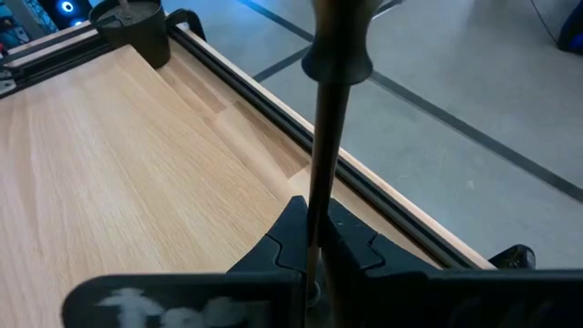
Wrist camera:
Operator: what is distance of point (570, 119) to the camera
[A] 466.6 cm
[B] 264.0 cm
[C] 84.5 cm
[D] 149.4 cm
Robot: D
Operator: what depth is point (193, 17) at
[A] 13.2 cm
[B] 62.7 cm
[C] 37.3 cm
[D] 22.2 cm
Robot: B
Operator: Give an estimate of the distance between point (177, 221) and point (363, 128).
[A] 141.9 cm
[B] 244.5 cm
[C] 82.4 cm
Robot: A
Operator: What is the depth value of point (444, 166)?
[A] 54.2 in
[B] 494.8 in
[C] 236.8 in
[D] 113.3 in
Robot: A
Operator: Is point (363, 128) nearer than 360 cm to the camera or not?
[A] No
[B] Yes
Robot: B
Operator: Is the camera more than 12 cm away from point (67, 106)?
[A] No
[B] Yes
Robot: B
